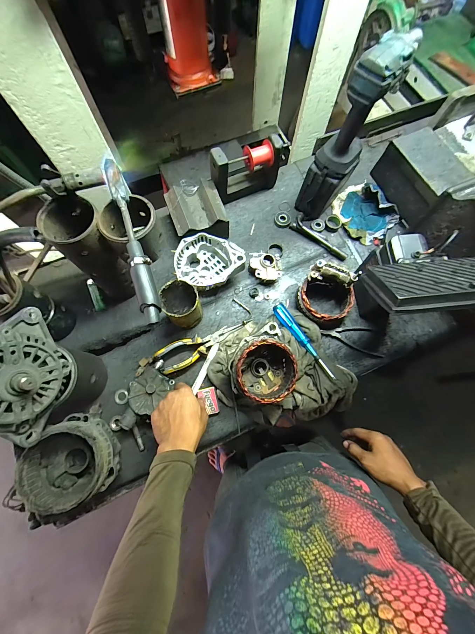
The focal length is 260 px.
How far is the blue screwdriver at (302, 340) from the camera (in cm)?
55.9
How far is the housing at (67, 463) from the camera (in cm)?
44.9
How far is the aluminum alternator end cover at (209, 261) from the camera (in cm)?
59.5
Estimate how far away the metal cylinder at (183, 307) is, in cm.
54.0
